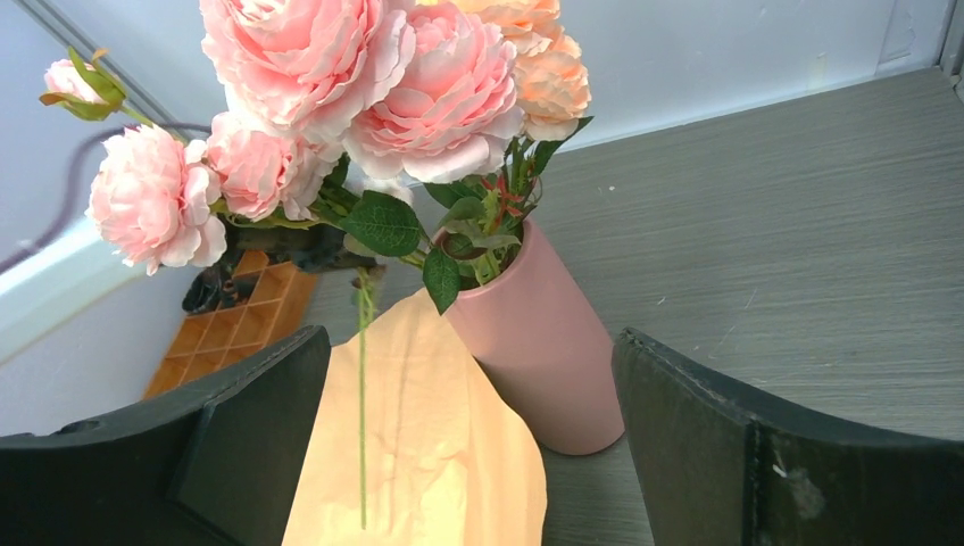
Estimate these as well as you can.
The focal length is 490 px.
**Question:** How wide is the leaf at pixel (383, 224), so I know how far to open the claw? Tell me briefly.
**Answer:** Approximately 0.043 m.

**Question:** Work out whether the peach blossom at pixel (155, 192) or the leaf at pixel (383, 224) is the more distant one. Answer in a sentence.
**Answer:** I think the leaf.

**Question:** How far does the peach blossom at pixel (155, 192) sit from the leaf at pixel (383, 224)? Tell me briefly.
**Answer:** Estimated: 0.111 m.

